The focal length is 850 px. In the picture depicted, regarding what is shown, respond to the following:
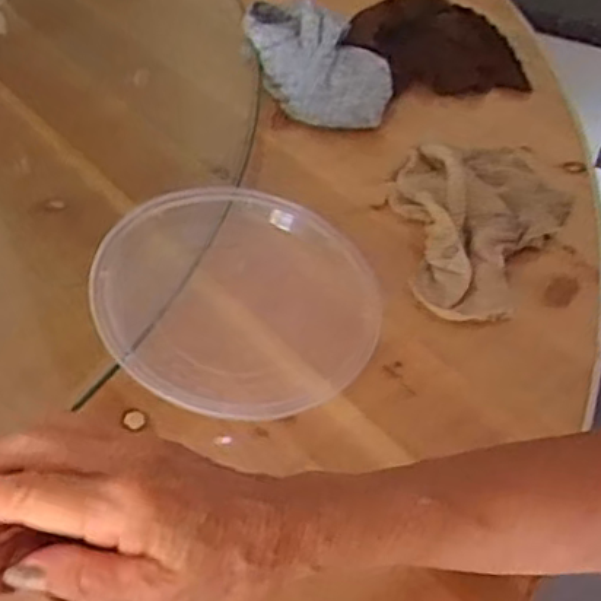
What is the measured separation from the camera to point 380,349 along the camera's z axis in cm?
51.5

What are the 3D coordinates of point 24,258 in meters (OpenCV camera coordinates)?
(-0.189, -0.028, 0.578)

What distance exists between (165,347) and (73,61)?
36.9cm

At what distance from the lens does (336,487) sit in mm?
342

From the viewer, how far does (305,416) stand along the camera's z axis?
1.548 feet

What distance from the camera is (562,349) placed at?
1.670 ft

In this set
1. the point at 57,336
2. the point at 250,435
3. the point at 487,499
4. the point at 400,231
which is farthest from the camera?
the point at 400,231

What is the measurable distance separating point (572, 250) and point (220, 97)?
30.1 cm

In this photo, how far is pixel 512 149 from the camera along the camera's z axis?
2.102ft

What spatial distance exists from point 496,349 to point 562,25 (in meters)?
0.650

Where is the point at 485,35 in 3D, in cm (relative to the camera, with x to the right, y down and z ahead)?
(15.2, -21.7, 71.8)

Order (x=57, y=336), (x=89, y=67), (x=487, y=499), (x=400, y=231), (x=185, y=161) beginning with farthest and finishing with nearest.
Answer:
(x=89, y=67)
(x=185, y=161)
(x=400, y=231)
(x=57, y=336)
(x=487, y=499)

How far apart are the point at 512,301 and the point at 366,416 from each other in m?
0.123

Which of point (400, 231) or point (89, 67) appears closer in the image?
point (400, 231)

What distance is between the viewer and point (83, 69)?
2.415 feet

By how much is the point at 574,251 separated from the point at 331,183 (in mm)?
182

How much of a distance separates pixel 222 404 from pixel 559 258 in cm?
25.0

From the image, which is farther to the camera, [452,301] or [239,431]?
[452,301]

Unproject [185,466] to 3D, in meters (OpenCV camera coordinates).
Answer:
(-0.045, 0.064, 0.325)

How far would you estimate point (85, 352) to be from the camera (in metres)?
0.513

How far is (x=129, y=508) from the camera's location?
292 millimetres

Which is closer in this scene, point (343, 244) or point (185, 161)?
point (343, 244)

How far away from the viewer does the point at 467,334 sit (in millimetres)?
522
